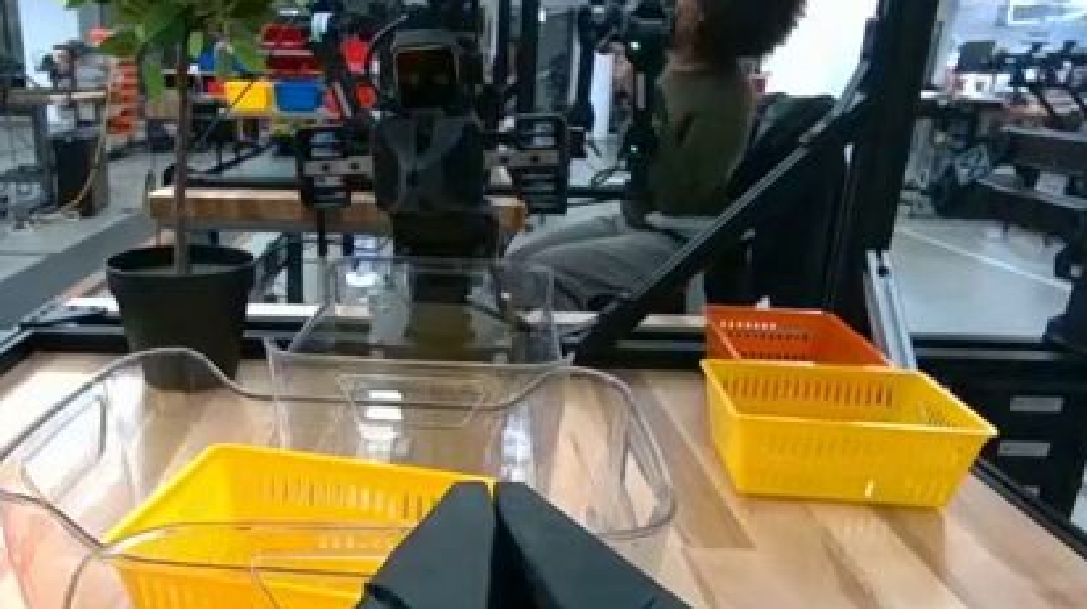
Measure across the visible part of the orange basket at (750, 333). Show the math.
Real size ≈ 12.4 cm
Edge pixels: (707, 330), (865, 340)
Apparent size = √((865 - 707)² + (340 - 330)²) = 158 px
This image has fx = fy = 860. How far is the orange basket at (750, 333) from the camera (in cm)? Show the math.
Distance = focal length × real size / apparent size = 860 × 12.4 / 158 = 67.5 cm
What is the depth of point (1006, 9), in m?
4.090
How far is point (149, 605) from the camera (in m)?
0.379
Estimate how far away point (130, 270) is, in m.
0.724
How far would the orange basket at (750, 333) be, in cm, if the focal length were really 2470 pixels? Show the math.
Distance = focal length × real size / apparent size = 2470 × 12.4 / 158 = 193.8 cm
